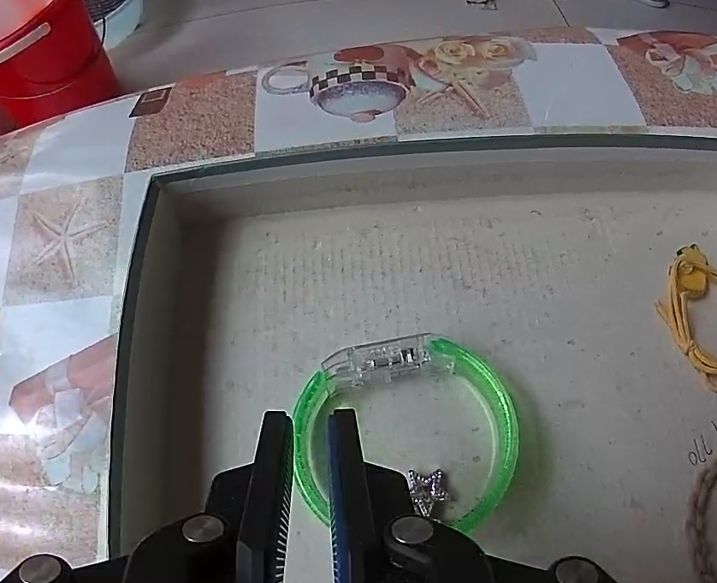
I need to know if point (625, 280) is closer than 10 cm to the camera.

nope

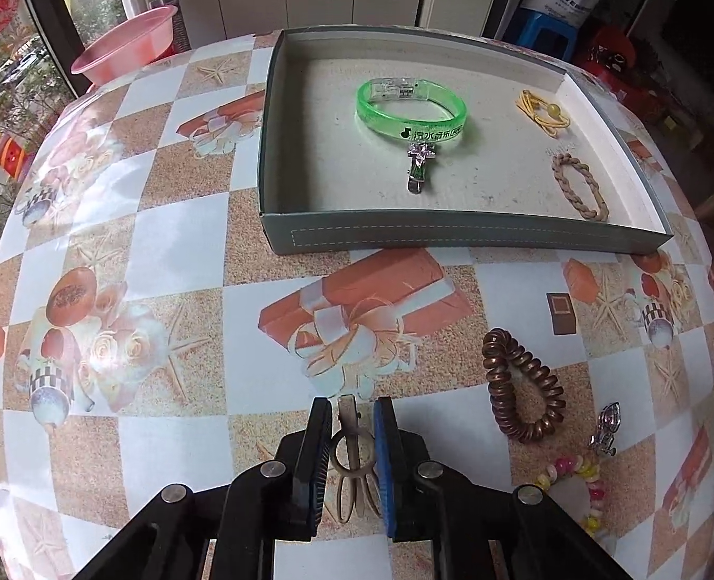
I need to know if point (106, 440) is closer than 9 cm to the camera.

nope

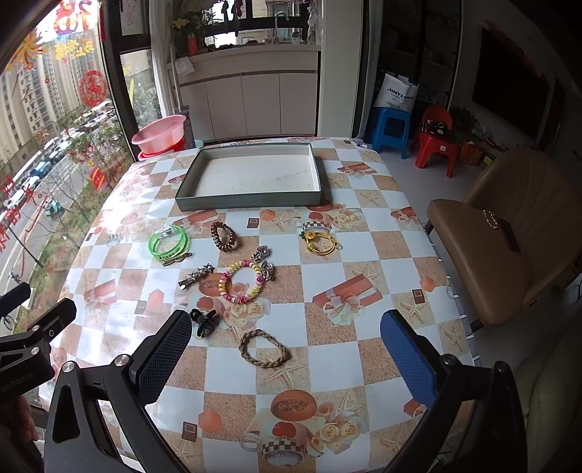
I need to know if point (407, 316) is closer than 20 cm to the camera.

nope

